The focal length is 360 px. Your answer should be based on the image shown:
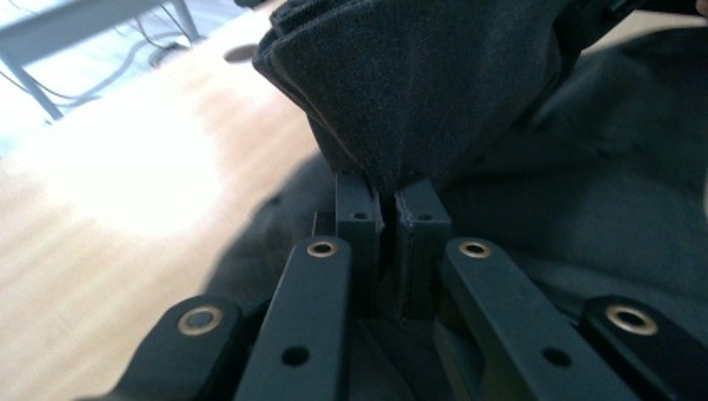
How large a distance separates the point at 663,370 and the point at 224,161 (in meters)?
0.303

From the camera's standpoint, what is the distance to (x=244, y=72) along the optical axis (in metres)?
0.402

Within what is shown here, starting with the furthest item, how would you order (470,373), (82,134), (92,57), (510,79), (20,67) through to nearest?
(92,57) > (20,67) > (82,134) > (510,79) > (470,373)

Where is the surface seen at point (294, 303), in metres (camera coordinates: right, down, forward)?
(-0.010, 0.017, 0.061)

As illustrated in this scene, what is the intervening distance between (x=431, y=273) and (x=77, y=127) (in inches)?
16.56

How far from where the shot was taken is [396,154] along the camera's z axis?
0.103m

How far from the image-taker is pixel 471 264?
0.071m

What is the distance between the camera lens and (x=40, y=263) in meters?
0.254

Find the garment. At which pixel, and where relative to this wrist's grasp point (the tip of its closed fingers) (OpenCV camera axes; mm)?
(418, 92), offset (9, -38, -9)

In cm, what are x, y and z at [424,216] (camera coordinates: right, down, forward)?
(1.6, 0.4, 8.5)

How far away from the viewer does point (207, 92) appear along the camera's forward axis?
0.382m

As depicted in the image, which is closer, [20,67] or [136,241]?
[136,241]

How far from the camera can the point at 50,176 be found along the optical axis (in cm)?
31.8

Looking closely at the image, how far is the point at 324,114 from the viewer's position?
0.330 ft

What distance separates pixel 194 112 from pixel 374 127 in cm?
31.5

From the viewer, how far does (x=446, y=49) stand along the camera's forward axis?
10.4cm

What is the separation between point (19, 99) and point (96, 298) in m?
2.055

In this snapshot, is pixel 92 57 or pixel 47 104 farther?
pixel 92 57
